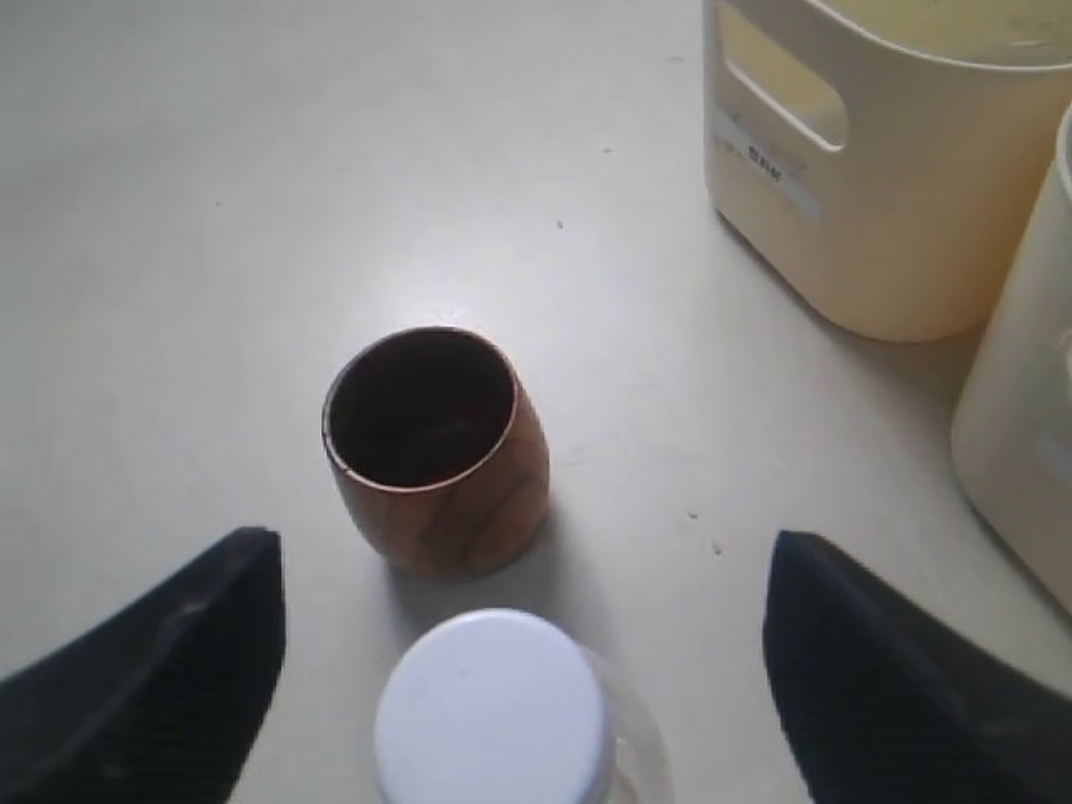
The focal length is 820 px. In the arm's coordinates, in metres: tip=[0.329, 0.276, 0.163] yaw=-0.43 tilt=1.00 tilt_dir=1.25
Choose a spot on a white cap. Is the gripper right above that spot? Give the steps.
White cap: pixel (493, 716)
Going straight down, the gripper lands at: (551, 641)
Gap right in the picture ≈ -0.010 m
Gap up in the picture ≈ -0.011 m
Picture right, in the arm's axes = (cos(yaw), sin(yaw)) = (cos(-0.43), sin(-0.43)) = (0.909, -0.417)
Picture up, in the arm's axes = (-sin(yaw), cos(yaw)) = (0.417, 0.909)
Move = gap right * picture right + gap up * picture up = -0.010 * (0.909, -0.417) + (-0.011) * (0.417, 0.909) = (-0.014, -0.006) m
Target = tip + move = (0.329, 0.276) + (-0.014, -0.006) = (0.315, 0.270) m
Length of the move = sqrt((-0.014)^2 + (-0.006)^2) = 0.015 m
Lined up (within 0.02 m)? 0.015 < 0.02, so yes
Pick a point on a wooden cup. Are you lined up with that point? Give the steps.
Wooden cup: pixel (429, 426)
Going straight down, the gripper lands at: (551, 641)
Gap right in the picture ≈ -0.060 m
Gap up in the picture ≈ 0.122 m
Picture right, in the arm's axes = (cos(yaw), sin(yaw)) = (cos(-0.43), sin(-0.43)) = (0.909, -0.417)
Picture up, in the arm's axes = (-sin(yaw), cos(yaw)) = (0.417, 0.909)
Move = gap right * picture right + gap up * picture up = -0.060 * (0.909, -0.417) + 0.122 * (0.417, 0.909) = (-0.004, 0.136) m
Target = tip + move = (0.329, 0.276) + (-0.004, 0.136) = (0.325, 0.412) m
Length of the move = sqrt((-0.004)^2 + 0.136^2) = 0.136 m
Lined up (within 0.02 m)? 0.136 >= 0.02, so no
